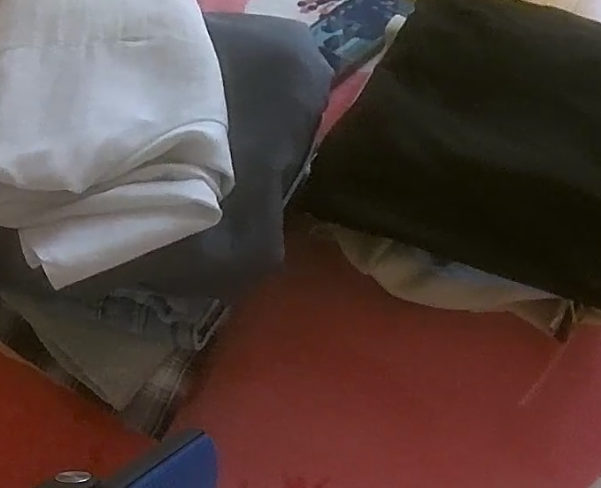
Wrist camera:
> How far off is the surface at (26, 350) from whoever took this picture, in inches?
It's roughly 15.2 in from the lens.
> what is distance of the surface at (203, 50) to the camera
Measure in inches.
Looks like 14.1 in.
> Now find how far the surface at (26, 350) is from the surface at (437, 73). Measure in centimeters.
Just about 32.9 cm.
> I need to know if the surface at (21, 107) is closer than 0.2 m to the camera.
no
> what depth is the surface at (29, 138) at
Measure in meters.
It's 0.291 m away.
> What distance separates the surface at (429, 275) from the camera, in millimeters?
It's about 390 mm away.
